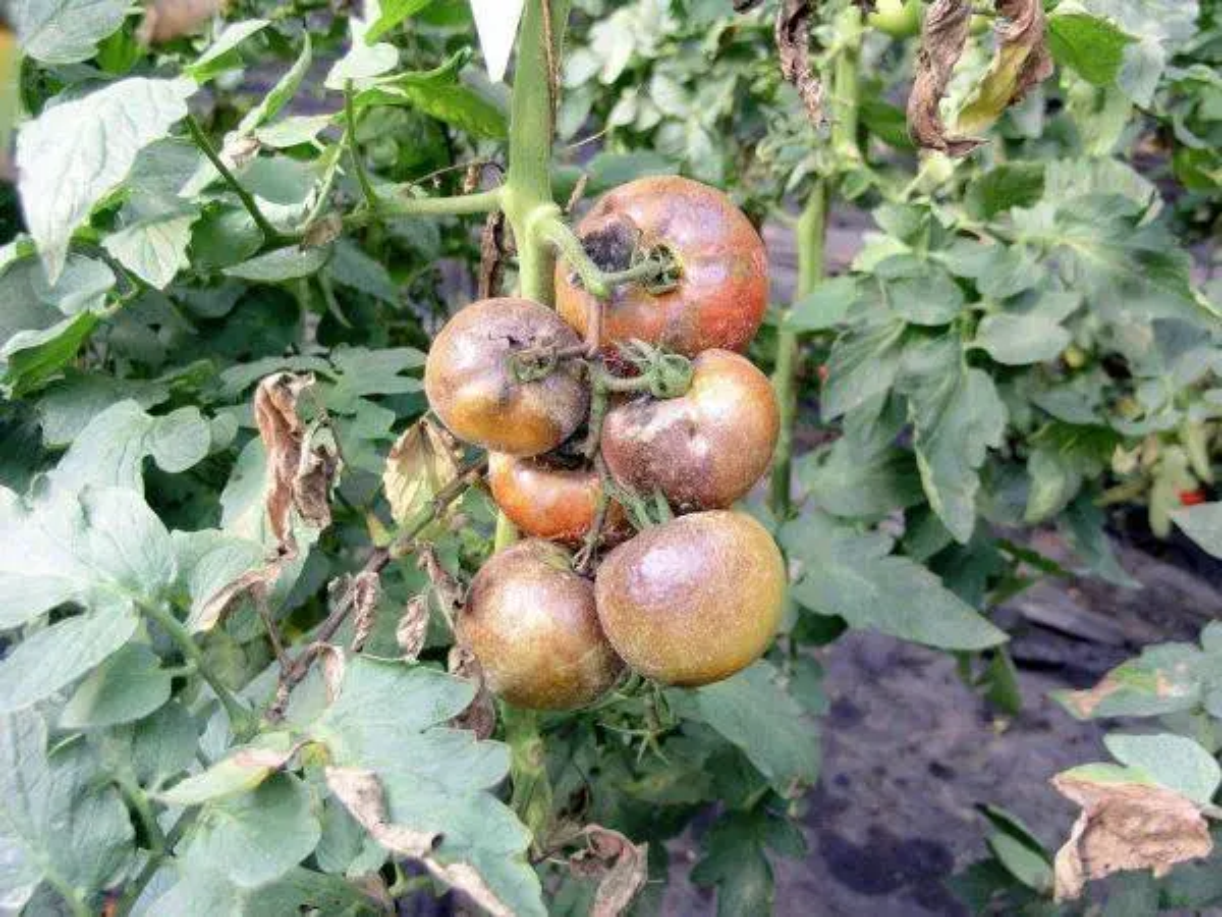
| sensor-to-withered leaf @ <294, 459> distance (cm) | 65.7 |
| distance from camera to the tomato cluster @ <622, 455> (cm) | 60.6 |
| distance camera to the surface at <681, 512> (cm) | 61.9 |
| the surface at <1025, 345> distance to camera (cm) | 93.6 |
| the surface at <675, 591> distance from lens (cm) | 59.1 |
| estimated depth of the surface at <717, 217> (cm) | 63.0 |
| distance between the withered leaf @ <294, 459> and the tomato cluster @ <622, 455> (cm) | 12.7 |
